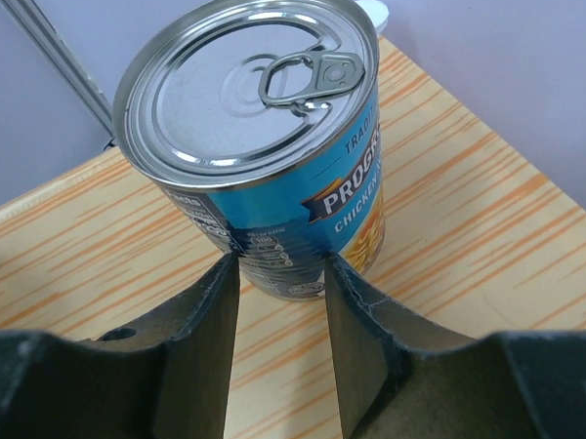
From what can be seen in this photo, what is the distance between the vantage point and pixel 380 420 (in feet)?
0.226

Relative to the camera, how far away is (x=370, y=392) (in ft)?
0.225

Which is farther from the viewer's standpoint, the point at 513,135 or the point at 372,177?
the point at 513,135

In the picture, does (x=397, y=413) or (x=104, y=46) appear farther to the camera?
(x=104, y=46)

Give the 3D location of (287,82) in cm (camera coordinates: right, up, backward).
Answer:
(-0.2, 4.1, -11.3)

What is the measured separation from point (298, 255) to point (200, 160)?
5.0cm

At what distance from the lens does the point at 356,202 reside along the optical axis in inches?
5.02

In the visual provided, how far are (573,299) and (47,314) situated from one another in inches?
10.57

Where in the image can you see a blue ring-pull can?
(268, 151)

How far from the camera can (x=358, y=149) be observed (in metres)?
0.111

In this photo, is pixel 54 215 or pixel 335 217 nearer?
pixel 335 217

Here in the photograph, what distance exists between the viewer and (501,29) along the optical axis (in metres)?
0.277

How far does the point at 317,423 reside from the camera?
163 mm

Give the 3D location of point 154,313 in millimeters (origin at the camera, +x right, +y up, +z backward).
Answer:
(-32, -22, -88)

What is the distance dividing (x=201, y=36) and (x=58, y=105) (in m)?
0.703

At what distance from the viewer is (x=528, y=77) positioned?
29.5cm

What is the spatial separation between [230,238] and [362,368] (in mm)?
66

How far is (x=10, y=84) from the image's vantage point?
611 millimetres
